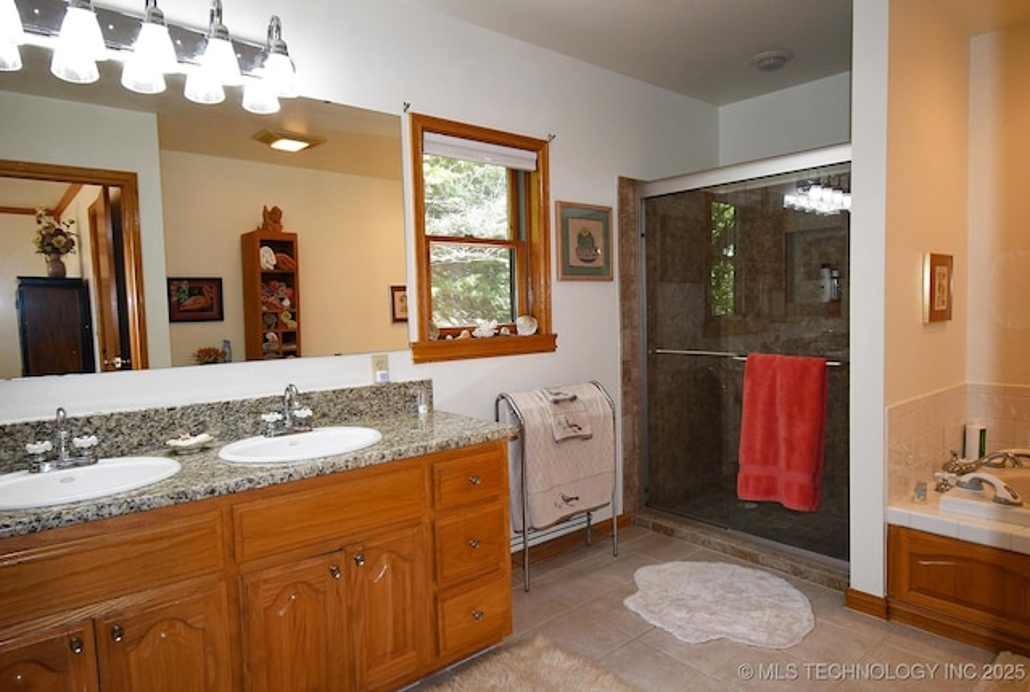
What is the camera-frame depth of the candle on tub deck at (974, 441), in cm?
301.0
